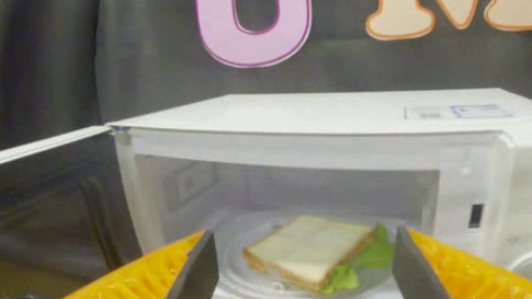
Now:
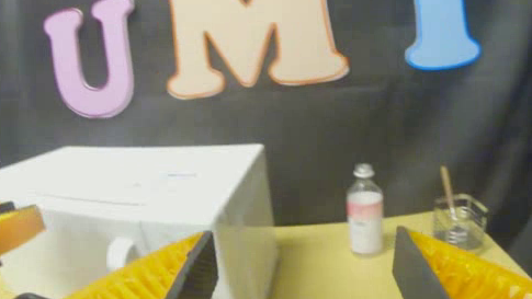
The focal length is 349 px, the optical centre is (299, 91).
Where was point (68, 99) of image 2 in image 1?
[213, 46]
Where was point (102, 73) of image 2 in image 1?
[266, 14]
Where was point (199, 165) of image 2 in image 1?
[480, 99]
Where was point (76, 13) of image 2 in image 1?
out of view
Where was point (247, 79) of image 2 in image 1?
[461, 20]
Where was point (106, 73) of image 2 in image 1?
[274, 13]
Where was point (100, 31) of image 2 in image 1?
out of view
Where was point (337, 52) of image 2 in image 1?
out of view
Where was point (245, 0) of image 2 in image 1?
out of view
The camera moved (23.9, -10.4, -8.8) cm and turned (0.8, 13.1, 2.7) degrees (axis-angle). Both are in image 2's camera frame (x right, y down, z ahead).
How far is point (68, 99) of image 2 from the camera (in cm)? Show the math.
Same point in image 1: (213, 46)
Lens distortion: too large to triangulate
Depth ≈ 69.7 cm
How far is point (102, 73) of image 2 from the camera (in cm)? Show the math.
Same point in image 1: (266, 14)
Lens distortion: too large to triangulate
Depth ≈ 68.5 cm
